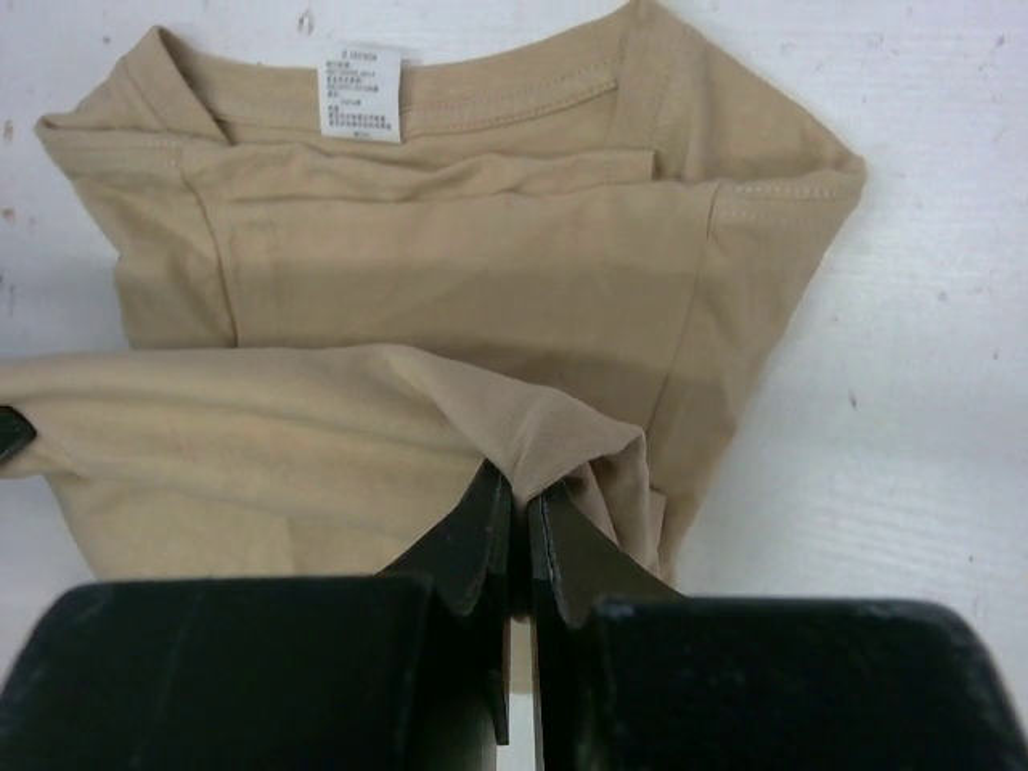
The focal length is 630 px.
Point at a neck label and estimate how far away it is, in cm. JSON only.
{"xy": [355, 95], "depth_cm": 22.9}
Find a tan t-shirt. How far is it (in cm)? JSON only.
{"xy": [468, 265], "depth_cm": 22.8}
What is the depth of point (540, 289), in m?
0.22
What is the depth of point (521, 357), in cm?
22.9
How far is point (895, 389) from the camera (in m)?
0.20
